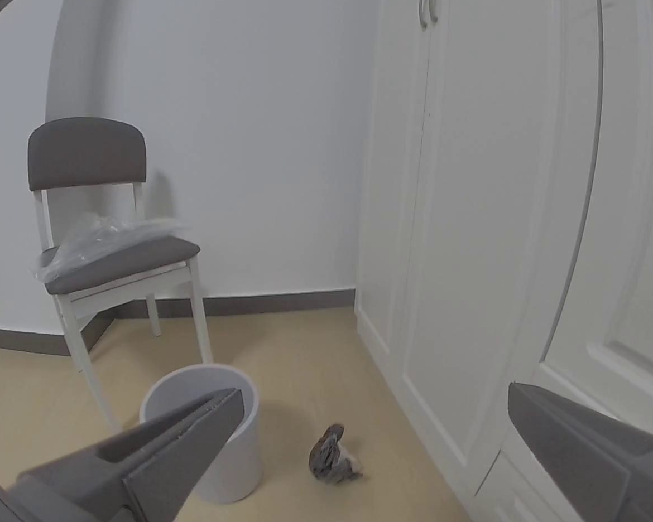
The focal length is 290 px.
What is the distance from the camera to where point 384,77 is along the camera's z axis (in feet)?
2.46

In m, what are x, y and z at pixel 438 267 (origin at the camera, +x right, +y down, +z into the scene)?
(0.221, 0.014, 0.541)

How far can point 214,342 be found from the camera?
1.07m

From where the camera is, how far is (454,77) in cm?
43.6

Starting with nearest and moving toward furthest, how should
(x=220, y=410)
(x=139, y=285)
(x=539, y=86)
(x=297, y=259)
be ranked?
(x=220, y=410), (x=539, y=86), (x=139, y=285), (x=297, y=259)

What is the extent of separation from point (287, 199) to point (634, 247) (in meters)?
1.10

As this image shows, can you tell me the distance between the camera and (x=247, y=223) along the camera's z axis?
1151mm

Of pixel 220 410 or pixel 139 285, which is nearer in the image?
pixel 220 410

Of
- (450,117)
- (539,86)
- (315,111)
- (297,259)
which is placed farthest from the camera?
(297,259)

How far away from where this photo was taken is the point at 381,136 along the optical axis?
31.38 inches

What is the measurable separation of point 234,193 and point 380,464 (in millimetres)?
1024

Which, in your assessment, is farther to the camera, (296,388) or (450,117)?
(296,388)

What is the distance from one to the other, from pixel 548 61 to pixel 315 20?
101.2 centimetres

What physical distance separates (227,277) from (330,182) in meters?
0.59

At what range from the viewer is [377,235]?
2.855ft

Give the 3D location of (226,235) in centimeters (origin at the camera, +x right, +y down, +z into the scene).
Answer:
(-40.8, -10.0, 115.2)

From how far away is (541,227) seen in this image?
295 millimetres

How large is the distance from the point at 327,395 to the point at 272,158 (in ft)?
2.83

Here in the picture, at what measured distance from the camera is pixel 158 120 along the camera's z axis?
3.122ft

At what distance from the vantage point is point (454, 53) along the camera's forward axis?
0.43 meters

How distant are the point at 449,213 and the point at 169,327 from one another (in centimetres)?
116.2

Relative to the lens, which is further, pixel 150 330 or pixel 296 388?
pixel 150 330

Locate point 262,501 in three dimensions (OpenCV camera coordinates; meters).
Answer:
(-0.156, 0.516, 0.519)
